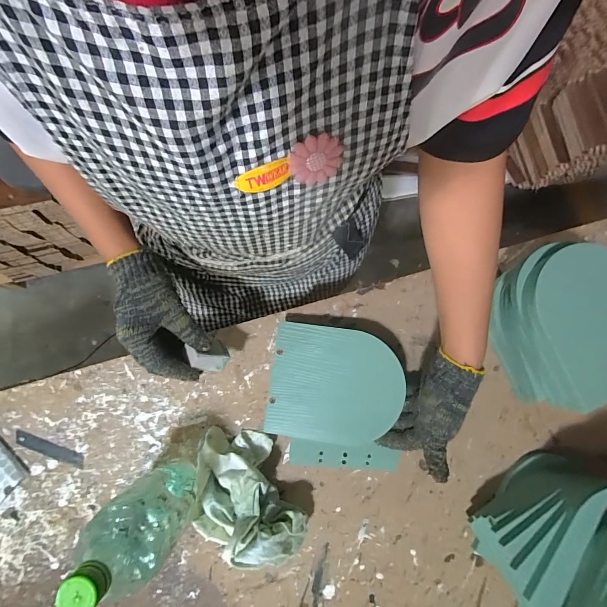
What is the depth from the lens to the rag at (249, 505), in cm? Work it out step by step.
Edge pixels: (249, 429), (249, 568)
True size parallel to the image plane: about 17.1 cm
Apparent size = 568 - 429 = 139 px
Focal length: about 340 px
Distance from the camera = focal length * true size / apparent size = 340 * 17.1 / 139 = 41.8 cm
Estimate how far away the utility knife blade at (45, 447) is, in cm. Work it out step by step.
Edge pixels: (15, 436), (83, 462)
True size parallel to the image plane: about 9.9 cm
Apparent size = sqrt((83 - 15)^2 + (462 - 436)^2) = 73 px
Distance from the camera = focal length * true size / apparent size = 340 * 9.9 / 73 = 46.1 cm
